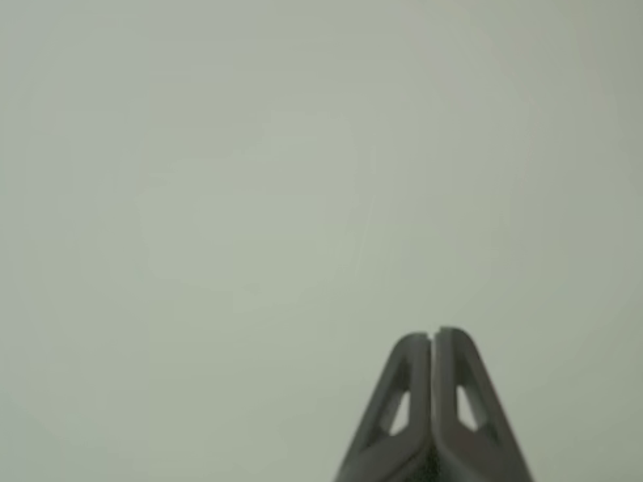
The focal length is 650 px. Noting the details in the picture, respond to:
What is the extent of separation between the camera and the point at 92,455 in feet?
2.40

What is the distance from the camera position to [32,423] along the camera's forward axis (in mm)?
709

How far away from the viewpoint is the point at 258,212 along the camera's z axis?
0.59 m

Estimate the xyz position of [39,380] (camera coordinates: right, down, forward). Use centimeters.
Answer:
(-28.2, 14.2, 68.1)

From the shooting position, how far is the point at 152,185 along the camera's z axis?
580 mm

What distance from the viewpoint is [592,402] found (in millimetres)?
692

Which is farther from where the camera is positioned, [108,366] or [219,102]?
[108,366]

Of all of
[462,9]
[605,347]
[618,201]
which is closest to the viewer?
[462,9]

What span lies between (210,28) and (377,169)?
0.550 ft

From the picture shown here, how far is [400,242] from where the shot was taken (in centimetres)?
60.2

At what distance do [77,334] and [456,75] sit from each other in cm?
42.7

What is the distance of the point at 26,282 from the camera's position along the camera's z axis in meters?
0.63

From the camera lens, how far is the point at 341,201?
0.58m

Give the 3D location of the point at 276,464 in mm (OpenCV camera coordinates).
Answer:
(-51, 257, 740)

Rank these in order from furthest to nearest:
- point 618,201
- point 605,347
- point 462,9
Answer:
point 605,347 > point 618,201 > point 462,9

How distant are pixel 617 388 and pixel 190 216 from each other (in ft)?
1.59

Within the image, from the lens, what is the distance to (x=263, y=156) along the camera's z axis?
0.56 m

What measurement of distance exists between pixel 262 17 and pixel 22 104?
19.9 centimetres

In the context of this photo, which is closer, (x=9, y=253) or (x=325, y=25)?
(x=325, y=25)

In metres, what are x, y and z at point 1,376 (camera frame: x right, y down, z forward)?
(-0.318, 0.137, 0.680)

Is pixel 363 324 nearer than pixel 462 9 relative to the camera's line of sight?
No

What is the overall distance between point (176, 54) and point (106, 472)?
475 millimetres

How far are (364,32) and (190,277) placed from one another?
0.876 ft
